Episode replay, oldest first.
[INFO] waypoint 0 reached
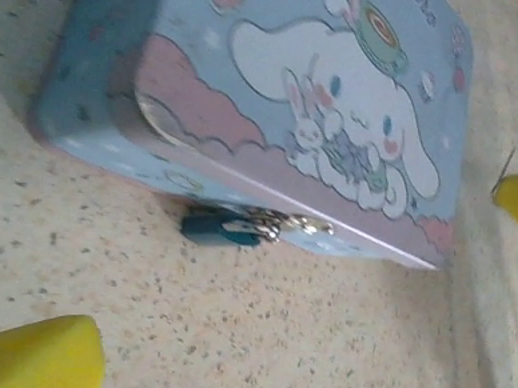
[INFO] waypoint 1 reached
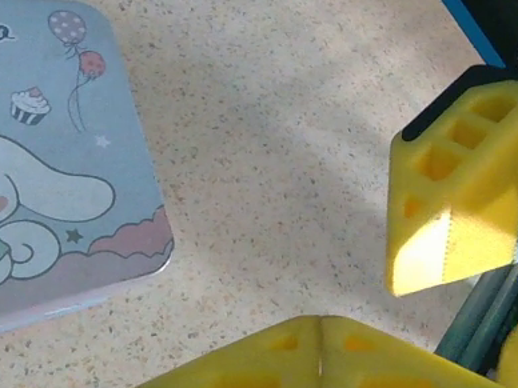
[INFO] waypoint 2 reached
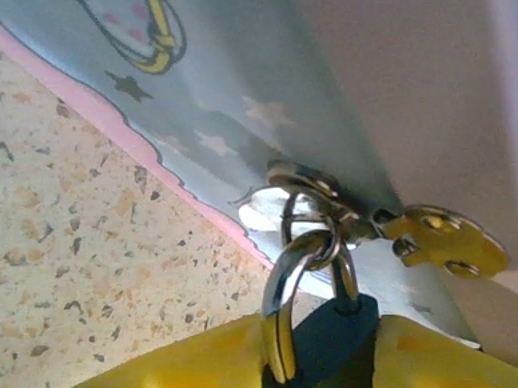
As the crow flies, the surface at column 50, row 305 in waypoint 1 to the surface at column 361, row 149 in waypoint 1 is two hundred eighty millimetres.
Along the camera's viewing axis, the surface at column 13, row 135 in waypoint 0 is one hundred eighty-three millimetres out.
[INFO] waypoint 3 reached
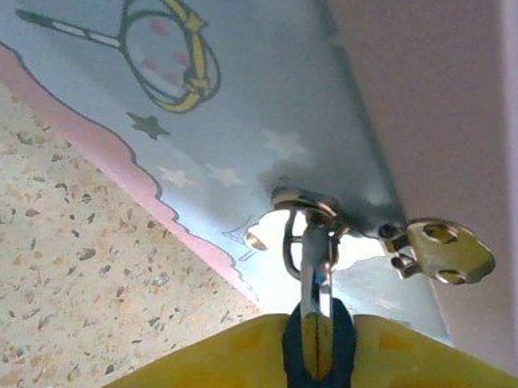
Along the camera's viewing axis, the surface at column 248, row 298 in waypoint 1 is three hundred eighteen millimetres out.
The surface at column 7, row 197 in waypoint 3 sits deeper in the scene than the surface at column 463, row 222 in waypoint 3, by forty-one millimetres.
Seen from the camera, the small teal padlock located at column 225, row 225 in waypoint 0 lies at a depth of two hundred nine millimetres.
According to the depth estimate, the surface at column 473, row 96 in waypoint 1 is one hundred thirty-four millimetres from the camera.
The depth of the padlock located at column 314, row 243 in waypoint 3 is ninety millimetres.
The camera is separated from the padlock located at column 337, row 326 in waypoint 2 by eighty millimetres.
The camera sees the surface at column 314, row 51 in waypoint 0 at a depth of one hundred seventy-five millimetres.
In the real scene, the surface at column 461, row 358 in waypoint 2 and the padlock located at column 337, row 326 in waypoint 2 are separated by eighteen millimetres, point to point.
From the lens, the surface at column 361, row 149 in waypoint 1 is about four hundred fourteen millimetres away.
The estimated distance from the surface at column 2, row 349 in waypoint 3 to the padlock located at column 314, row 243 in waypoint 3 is eighty-five millimetres.
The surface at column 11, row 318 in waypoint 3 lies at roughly one hundred thirty millimetres from the camera.
